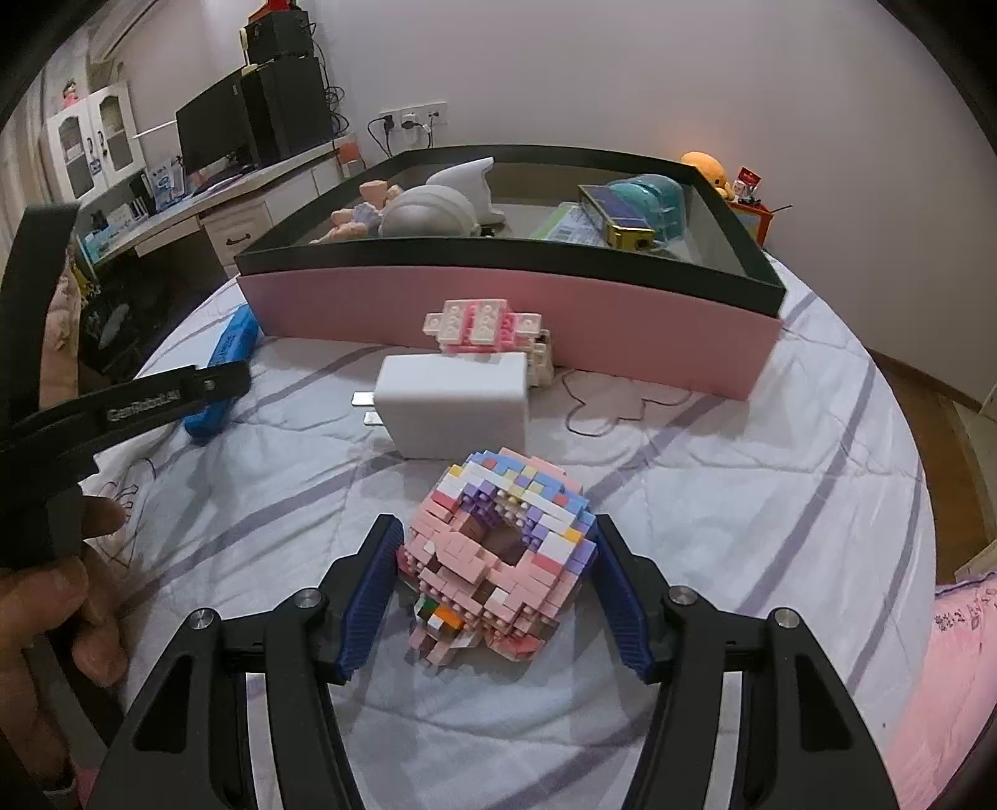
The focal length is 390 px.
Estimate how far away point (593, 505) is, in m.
0.124
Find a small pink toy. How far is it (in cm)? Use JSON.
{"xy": [468, 324], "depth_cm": 12.5}
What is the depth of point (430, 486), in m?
0.134
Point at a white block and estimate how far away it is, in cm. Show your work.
Location: (441, 406)
Edge pixels: (377, 409), (527, 406)
Size in the image = sqrt((527 - 377)^2 + (409 - 406)^2) = 150 px
Actual size ≈ 4.9 cm
Distance = focal length * actual size / size in the image = 390 * 4.9 / 150 = 12.7 cm
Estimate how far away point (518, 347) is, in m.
0.126
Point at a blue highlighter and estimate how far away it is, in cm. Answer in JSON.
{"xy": [240, 336], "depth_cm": 18.7}
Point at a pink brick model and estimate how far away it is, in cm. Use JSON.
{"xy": [475, 597], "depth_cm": 8.9}
